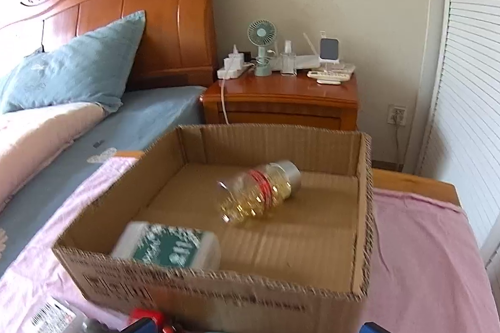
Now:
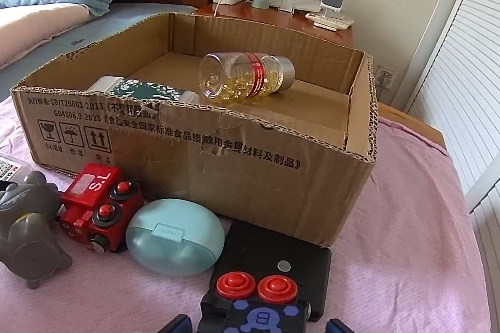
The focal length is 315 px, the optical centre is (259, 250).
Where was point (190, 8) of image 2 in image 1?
[198, 88]
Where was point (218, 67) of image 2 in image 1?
[228, 194]
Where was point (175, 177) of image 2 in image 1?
[209, 317]
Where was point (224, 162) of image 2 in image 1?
[245, 309]
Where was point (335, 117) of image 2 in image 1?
[346, 211]
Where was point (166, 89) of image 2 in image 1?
[186, 234]
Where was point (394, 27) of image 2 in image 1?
[394, 62]
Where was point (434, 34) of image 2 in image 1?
[433, 59]
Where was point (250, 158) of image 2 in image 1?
[264, 306]
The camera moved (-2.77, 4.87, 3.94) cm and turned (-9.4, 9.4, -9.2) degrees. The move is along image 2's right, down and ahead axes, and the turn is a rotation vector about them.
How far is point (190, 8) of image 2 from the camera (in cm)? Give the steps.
In image 1: (198, 88)
Lens distortion: too large to triangulate
Depth by eye ≈ 78.4 cm
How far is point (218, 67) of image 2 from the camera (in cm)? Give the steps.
In image 1: (228, 194)
Lens distortion: too large to triangulate
Depth by eye ≈ 23.5 cm
